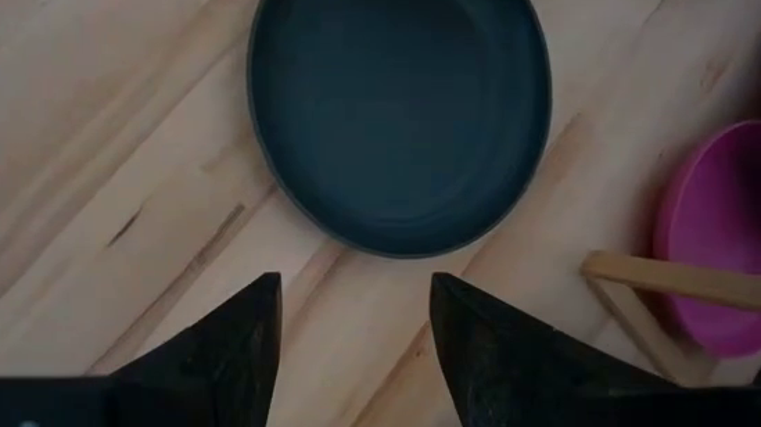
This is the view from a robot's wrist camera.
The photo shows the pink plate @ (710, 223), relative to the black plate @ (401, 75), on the right.
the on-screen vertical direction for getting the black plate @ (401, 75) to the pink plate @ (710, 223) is down
